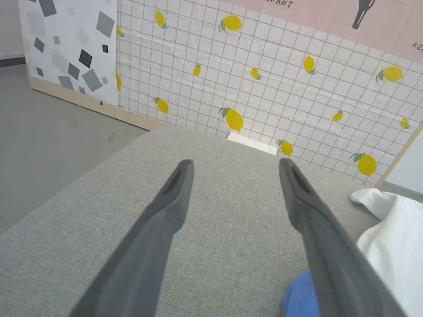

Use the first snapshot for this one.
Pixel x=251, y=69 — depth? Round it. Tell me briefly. Pixel x=251, y=69 sits about 83 cm away.
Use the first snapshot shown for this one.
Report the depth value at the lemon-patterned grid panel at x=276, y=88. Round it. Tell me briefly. Around 84 cm.
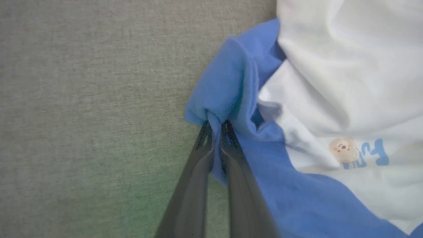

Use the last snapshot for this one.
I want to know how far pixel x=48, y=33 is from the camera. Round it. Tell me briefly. Looks like 10 cm.
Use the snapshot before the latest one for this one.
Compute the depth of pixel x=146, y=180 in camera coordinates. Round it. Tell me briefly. Roughly 31 cm from the viewpoint.
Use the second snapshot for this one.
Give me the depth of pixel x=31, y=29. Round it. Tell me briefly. Its depth is about 10 cm.
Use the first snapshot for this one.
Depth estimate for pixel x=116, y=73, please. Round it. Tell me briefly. Estimated at 102 cm.
